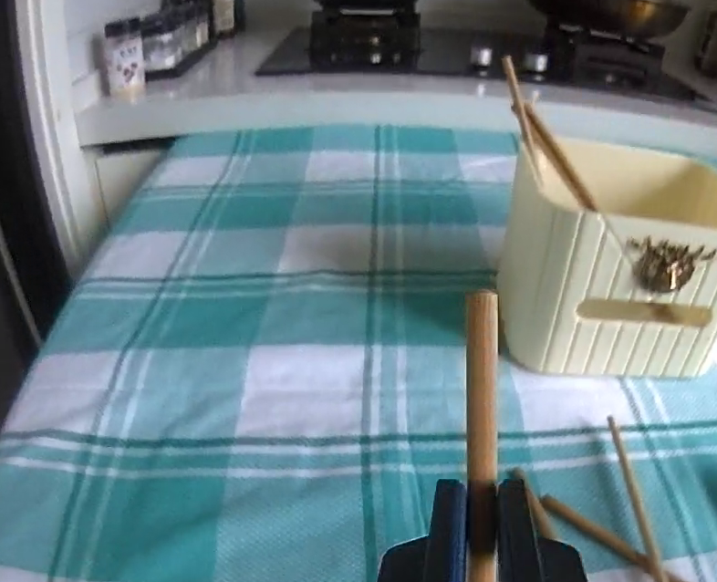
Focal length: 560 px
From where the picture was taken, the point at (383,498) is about 11.5 inches away.
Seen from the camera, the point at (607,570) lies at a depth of 9.6 inches.
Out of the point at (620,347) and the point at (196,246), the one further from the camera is the point at (196,246).
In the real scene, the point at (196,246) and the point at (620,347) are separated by 14.7 inches, point to point.
